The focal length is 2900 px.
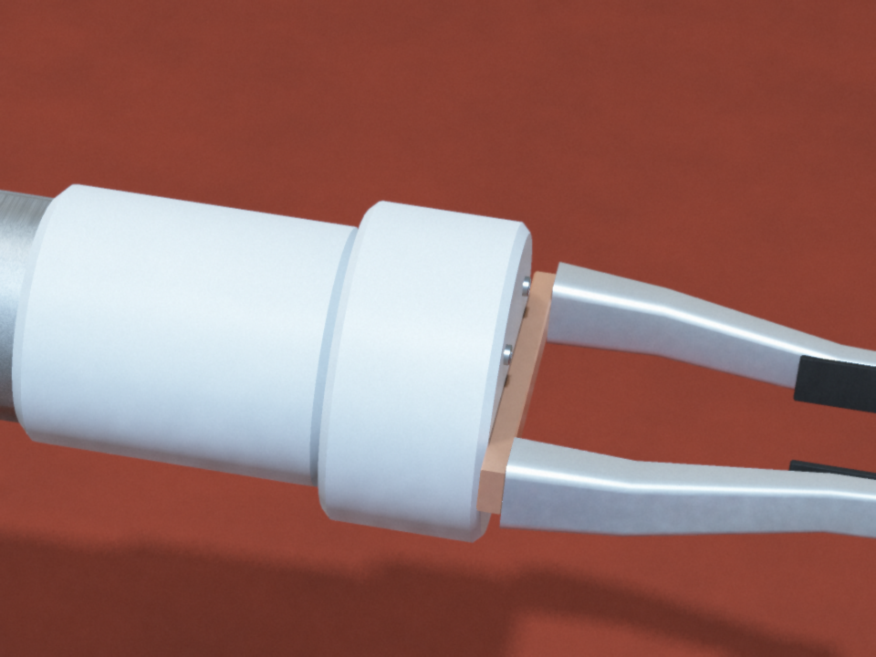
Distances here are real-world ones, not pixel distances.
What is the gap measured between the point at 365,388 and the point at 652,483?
0.069 metres

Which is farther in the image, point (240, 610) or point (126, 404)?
point (240, 610)

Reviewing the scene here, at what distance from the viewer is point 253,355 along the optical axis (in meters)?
0.672

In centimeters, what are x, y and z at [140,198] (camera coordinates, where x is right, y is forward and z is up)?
(-7.2, 69.8, 3.1)

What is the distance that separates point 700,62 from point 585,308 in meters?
0.576

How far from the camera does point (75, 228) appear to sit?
684 mm

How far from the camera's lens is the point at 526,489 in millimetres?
652

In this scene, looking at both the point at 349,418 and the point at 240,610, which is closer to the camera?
the point at 349,418

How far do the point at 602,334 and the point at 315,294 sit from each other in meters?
0.089

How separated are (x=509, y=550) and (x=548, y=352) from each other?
0.413 ft

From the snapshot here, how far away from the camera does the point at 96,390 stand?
679 millimetres

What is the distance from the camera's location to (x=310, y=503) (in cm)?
99.1

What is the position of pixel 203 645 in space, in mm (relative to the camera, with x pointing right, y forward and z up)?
(-75, 923, -101)

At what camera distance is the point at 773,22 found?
1322 millimetres

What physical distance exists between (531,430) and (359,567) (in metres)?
0.103

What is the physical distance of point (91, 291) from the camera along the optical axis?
67.6cm

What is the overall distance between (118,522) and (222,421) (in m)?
0.309

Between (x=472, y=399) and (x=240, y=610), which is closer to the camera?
(x=472, y=399)

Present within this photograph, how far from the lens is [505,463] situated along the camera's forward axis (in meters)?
0.657

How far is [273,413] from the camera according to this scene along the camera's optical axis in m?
0.675

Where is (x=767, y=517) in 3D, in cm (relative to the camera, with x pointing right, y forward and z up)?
(7.5, 65.9, -4.3)
